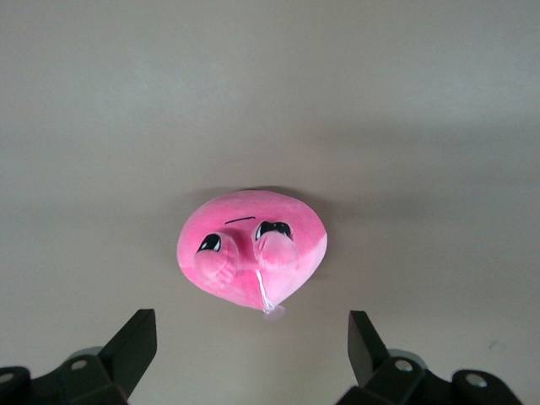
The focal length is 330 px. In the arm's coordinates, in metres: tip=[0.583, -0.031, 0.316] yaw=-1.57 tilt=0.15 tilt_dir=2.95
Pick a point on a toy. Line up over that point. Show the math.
Toy: pixel (259, 245)
Going straight down, the gripper lands at: (266, 232)
Offset right in the image ≈ -0.007 m
Offset up in the image ≈ -0.011 m
Image right, in the arm's axes = (cos(yaw), sin(yaw)) = (cos(-1.57), sin(-1.57)) = (0.001, -1.000)
Image up, in the arm's axes = (-sin(yaw), cos(yaw)) = (1.000, 0.001)
Move = offset right · image right + offset up · image up = -0.007 · (0.001, -1.000) + (-0.011) · (1.000, 0.001) = (-0.011, 0.007) m
Target = tip + move = (0.583, -0.031) + (-0.011, 0.007) = (0.572, -0.024) m
Distance to move = √((-0.011)² + 0.007²) = 0.013 m
Lined up to begin with (within 0.02 m)? 0.013 < 0.02, so yes
